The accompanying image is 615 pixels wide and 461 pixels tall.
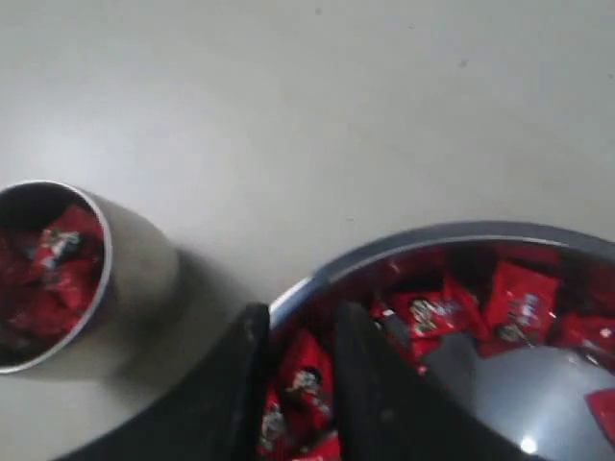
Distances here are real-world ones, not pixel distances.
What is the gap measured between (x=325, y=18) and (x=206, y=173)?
0.112 m

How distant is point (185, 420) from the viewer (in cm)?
6.8

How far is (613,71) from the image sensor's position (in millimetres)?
234

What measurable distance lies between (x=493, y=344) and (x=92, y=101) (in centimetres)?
24.9

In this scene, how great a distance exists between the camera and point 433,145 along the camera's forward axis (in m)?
0.238

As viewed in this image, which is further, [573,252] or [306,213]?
[306,213]

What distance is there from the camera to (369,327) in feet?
0.334

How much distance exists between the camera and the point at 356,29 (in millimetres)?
266

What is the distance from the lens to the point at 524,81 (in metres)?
0.241

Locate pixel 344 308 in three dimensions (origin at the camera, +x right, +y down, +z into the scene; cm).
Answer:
(0.9, 2.3, 11.3)

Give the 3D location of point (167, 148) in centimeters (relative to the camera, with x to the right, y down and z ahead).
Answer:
(-7.6, -3.4, 26.1)

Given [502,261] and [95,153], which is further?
[95,153]

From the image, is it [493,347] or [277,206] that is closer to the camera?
[493,347]

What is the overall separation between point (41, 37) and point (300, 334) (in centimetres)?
25.2

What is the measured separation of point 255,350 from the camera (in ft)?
0.297

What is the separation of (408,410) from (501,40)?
9.07 inches

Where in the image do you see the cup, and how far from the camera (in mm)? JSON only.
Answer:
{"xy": [135, 279], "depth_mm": 178}

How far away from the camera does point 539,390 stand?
196 mm
